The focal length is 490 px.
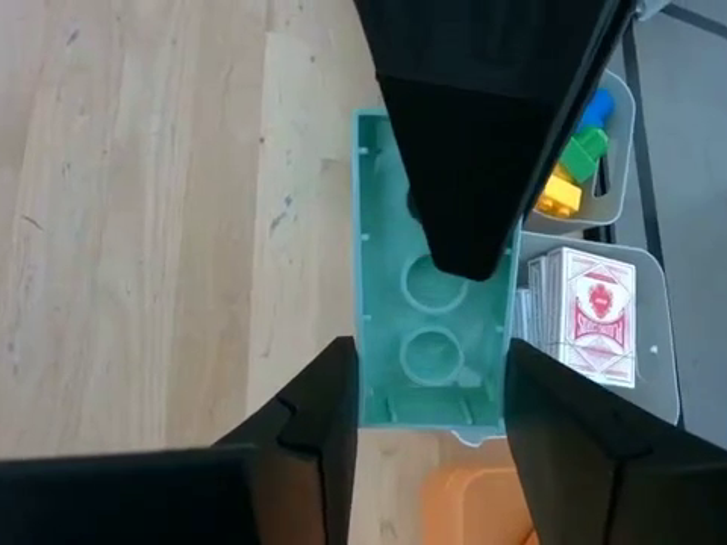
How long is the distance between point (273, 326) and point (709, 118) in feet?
7.641

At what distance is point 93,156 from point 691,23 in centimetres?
261.0

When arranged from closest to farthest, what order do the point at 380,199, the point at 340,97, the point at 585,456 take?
the point at 585,456 → the point at 380,199 → the point at 340,97

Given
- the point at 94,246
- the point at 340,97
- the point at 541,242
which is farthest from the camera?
the point at 340,97

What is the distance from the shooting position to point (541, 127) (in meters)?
0.064

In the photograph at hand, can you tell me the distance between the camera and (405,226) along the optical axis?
9.4cm

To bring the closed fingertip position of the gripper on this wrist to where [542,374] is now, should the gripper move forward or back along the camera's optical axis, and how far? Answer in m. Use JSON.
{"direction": "back", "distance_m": 0.026}

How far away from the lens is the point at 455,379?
100mm

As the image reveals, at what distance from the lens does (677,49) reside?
6.581 ft

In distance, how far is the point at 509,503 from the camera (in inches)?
14.42

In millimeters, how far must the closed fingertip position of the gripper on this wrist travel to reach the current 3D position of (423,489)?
274

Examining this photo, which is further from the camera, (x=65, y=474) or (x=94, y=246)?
(x=94, y=246)

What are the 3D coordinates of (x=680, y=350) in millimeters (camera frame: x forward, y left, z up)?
(1615, -1088, -267)

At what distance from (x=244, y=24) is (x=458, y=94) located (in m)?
0.370

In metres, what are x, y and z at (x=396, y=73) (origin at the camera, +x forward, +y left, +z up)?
(0.067, -0.005, 0.027)

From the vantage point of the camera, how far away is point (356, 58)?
408 millimetres

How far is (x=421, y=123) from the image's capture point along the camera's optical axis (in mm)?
70

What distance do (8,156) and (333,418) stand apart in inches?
13.04

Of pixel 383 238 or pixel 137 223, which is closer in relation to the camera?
pixel 383 238

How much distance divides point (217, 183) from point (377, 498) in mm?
245

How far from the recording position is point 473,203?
0.250 feet

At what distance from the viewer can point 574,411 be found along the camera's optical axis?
2.70 inches

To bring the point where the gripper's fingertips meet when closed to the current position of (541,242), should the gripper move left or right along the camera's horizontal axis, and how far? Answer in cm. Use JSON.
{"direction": "right", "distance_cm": 11.0}

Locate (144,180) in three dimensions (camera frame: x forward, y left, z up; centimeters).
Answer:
(33.1, 14.4, 6.1)

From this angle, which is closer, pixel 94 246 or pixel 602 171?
pixel 94 246

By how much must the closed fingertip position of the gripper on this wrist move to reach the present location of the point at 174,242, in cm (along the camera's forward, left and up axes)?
(22.0, 14.0, 3.9)

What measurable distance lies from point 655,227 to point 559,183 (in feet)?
5.312
